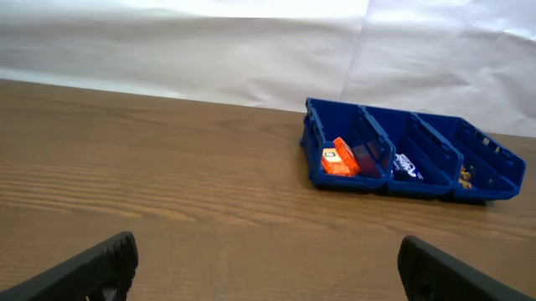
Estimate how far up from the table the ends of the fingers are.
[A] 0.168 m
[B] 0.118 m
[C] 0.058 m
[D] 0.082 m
A
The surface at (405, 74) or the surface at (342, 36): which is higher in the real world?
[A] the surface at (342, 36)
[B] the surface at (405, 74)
A
